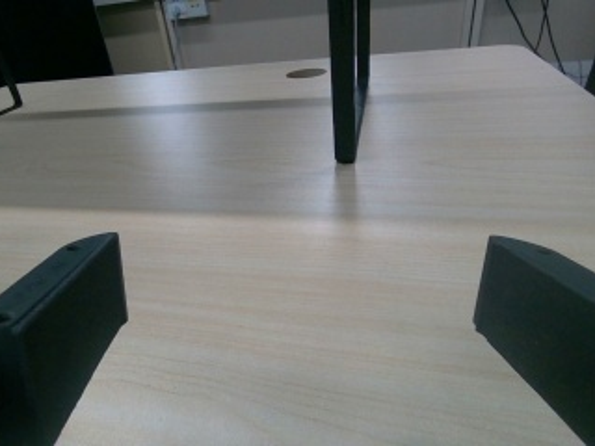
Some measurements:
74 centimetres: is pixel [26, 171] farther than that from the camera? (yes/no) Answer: No.
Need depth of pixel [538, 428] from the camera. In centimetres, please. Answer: 14.4 centimetres.
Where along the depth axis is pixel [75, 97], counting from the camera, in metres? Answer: 0.629 metres.
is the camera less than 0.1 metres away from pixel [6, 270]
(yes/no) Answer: No.
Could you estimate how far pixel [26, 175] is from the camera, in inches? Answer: 14.5 inches.
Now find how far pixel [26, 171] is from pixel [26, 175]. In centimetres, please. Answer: 1.2 centimetres.
